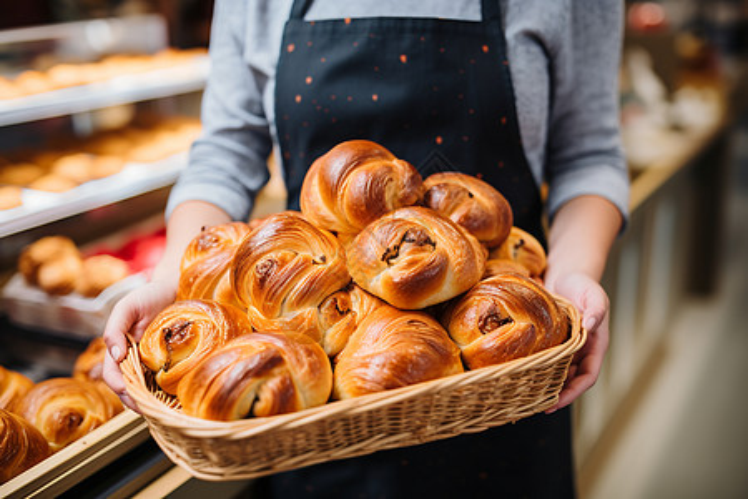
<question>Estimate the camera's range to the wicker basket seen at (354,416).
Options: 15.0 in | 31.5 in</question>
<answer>31.5 in</answer>
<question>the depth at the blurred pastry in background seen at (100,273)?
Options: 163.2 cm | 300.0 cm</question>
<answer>163.2 cm</answer>
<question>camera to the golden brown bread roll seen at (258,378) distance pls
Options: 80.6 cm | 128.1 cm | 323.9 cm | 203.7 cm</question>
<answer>80.6 cm</answer>
